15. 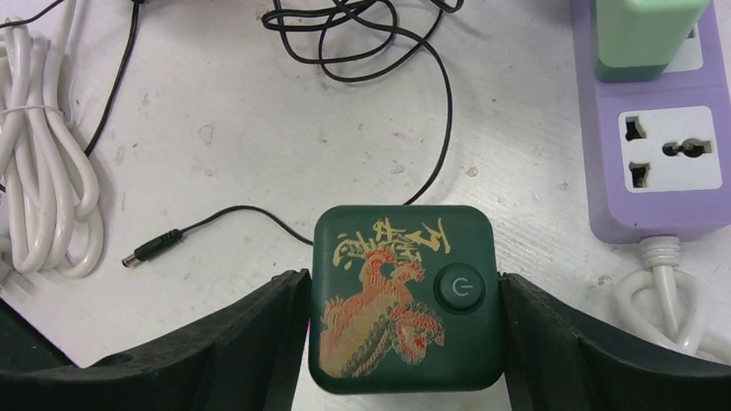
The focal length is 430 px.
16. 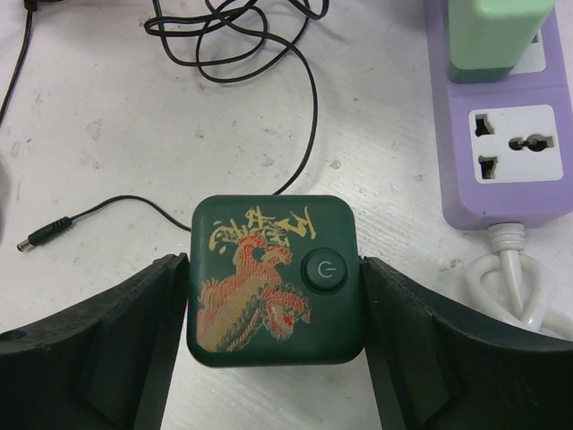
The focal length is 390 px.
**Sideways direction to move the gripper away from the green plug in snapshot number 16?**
Left.

